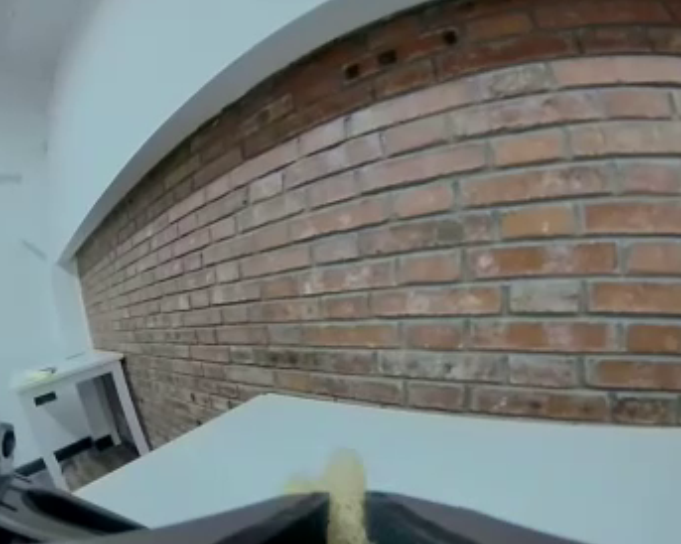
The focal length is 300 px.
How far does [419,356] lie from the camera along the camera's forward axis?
0.51 metres

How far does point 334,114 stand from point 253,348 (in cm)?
58.1

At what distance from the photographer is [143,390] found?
1240 mm

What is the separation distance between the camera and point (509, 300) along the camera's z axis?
43.2 cm

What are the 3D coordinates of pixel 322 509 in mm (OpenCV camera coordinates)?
(-7, 83, 84)

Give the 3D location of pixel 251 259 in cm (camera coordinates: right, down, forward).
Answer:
(-22.0, -3.6, 73.9)

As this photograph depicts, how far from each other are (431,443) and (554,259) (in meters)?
0.32

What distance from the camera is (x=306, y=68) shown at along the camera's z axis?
2.042 feet

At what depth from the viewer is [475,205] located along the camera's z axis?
459 mm

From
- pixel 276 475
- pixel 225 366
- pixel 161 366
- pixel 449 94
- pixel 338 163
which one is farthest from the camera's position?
pixel 161 366

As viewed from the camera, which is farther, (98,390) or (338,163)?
(98,390)

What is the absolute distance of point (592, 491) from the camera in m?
0.18

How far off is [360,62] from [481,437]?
0.68 metres

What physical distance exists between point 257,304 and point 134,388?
118.2 centimetres

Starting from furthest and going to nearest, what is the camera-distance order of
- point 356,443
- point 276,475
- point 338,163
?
point 338,163 > point 356,443 > point 276,475

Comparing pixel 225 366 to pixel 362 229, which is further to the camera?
pixel 225 366

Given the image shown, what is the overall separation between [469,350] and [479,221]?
0.697 feet

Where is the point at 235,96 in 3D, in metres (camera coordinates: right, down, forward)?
(-0.241, -0.416, 0.663)

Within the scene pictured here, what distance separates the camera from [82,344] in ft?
5.51

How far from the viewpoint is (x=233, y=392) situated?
0.82 m

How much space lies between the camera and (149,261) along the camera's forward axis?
3.463ft

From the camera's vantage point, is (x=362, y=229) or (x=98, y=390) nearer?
(x=362, y=229)

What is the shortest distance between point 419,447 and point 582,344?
0.978ft
